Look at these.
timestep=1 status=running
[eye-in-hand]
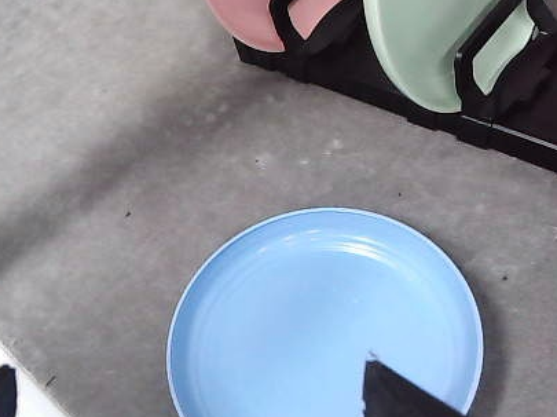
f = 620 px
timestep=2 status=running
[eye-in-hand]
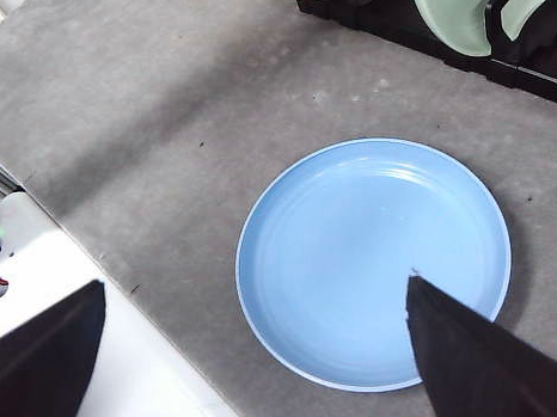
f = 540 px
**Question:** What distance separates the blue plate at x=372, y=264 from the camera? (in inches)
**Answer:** 16.1

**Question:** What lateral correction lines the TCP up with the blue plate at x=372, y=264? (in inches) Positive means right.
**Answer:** +3.5

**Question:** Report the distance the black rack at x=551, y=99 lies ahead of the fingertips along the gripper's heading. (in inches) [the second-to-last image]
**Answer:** 13.9

